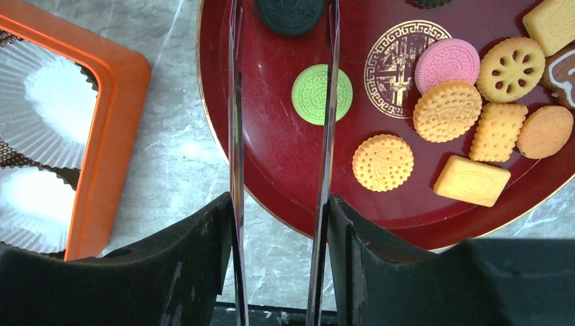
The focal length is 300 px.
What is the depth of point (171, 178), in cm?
25.6
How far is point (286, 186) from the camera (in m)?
0.255
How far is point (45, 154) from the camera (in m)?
0.214
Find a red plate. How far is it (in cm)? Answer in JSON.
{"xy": [388, 32], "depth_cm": 20.6}
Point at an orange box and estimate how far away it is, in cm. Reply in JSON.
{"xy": [119, 66], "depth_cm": 18.1}
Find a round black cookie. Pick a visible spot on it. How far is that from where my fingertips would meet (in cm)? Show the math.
Where the fingertips would meet: at (281, 198), depth ~ 14.9 cm
Round black cookie: at (290, 16), depth ~ 19.1 cm
Forward = object depth - fingertip depth = 19.1 - 14.9 = 4.2 cm
Right of the fingertips ~ 0.4 cm
Down from the fingertips ~ -11.3 cm
Straight-line distance = sqrt(forward**2 + right**2 + down**2) = sqrt(4.2**2 + 0.4**2 + (-11.3)**2) = 12.1 cm
